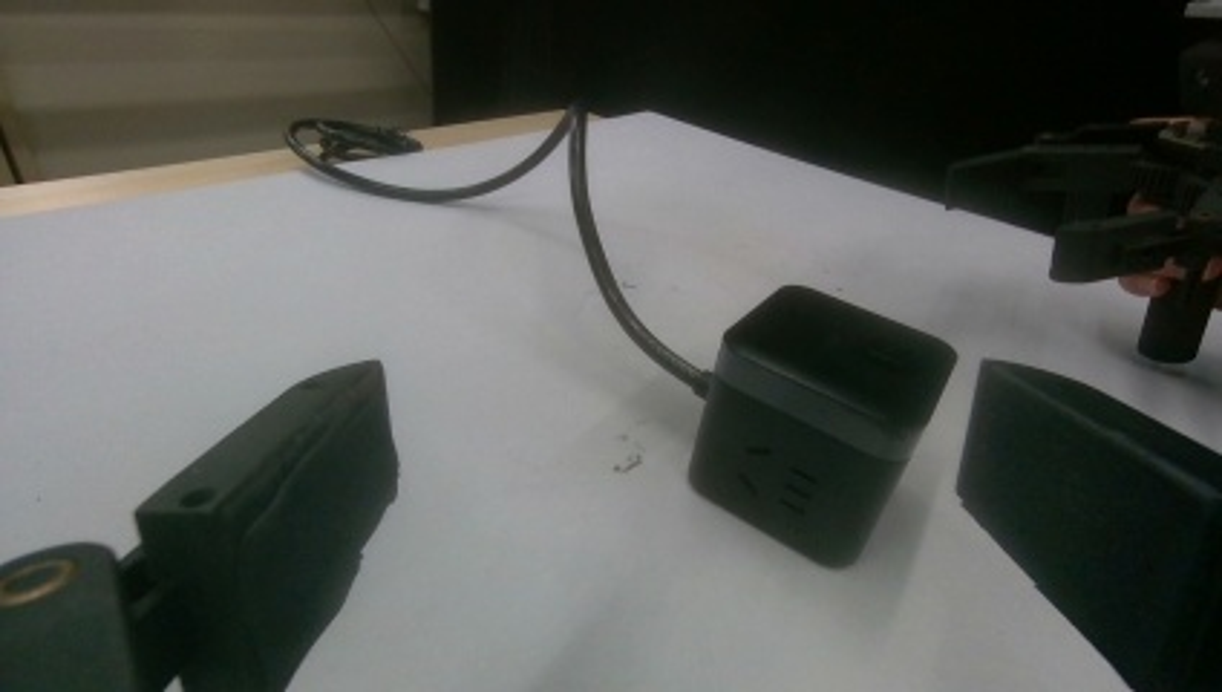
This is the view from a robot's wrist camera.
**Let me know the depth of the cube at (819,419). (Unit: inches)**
6.6in, roughly.

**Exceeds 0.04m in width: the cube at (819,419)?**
yes

